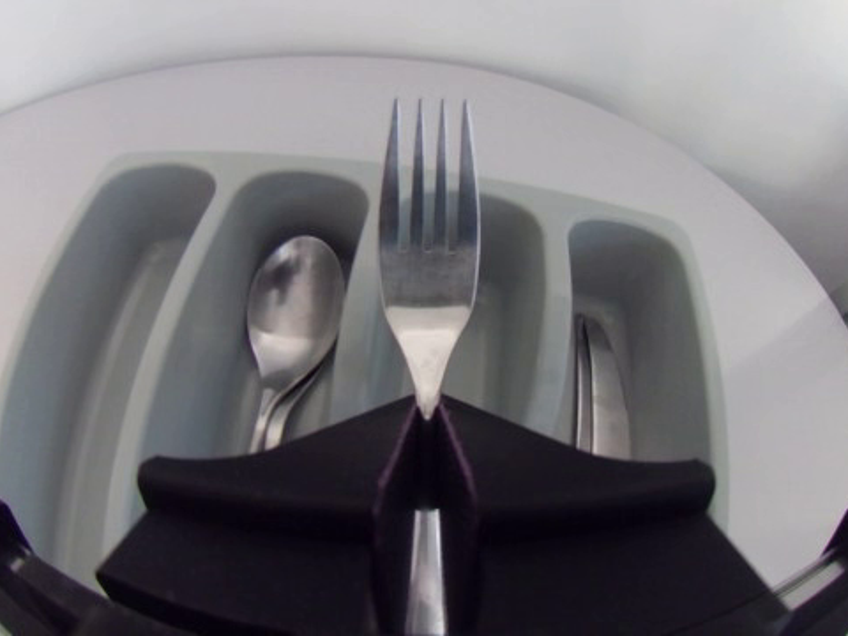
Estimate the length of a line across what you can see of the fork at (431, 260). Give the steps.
Actual span ~ 2.3 cm
Edge pixels: (380, 260), (477, 260)
Apparent span = 477 - 380 = 97 px
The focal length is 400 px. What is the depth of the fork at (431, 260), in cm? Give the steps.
Distance from the camera = focal length * actual span / apparent span = 400 * 2.3 / 97 = 9.5 cm
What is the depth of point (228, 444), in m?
0.14
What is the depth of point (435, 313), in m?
0.09
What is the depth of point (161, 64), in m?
0.32
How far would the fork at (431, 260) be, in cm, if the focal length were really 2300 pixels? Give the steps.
Distance from the camera = focal length * actual span / apparent span = 2300 * 2.3 / 97 = 54.5 cm
